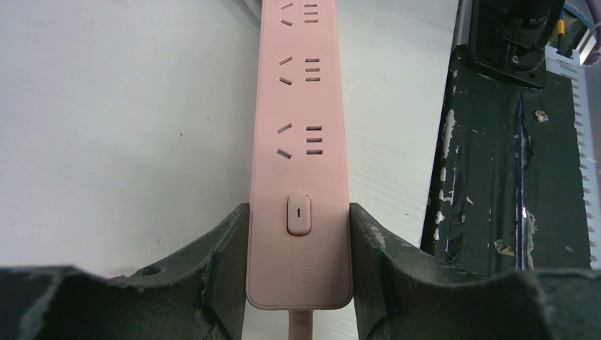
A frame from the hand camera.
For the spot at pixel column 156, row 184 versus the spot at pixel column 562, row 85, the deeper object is the spot at pixel column 562, row 85.
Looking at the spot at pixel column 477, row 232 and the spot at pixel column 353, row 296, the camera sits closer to the spot at pixel column 353, row 296.
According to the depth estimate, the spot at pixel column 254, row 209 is 0.134 m from the camera.
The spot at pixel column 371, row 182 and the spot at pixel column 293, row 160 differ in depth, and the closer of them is the spot at pixel column 293, row 160.
